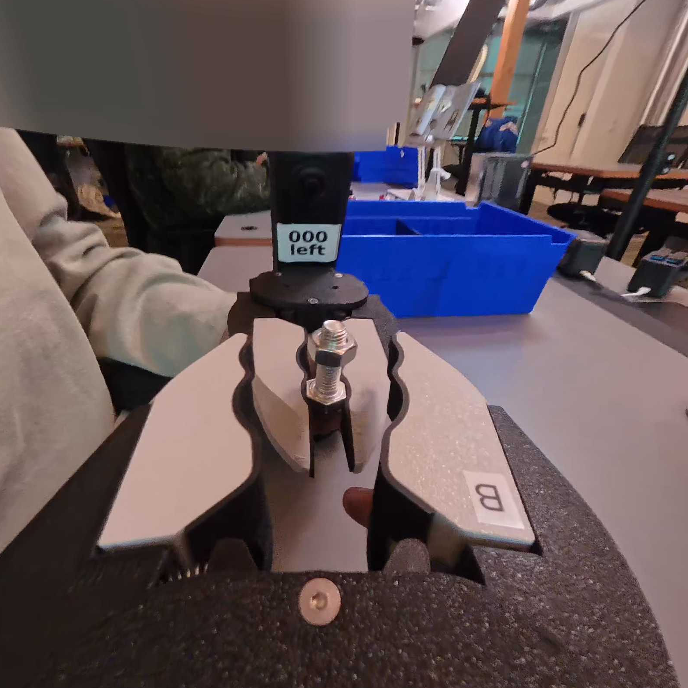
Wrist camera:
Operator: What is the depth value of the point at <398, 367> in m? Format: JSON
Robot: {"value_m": 0.107}
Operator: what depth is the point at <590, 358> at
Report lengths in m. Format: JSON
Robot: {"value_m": 0.386}
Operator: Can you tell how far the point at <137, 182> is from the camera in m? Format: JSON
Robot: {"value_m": 0.795}
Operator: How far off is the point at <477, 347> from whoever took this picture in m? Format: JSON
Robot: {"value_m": 0.390}
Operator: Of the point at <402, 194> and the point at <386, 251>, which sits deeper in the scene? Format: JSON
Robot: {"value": "point at <402, 194>"}
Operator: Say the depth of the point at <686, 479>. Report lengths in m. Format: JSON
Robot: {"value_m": 0.252}
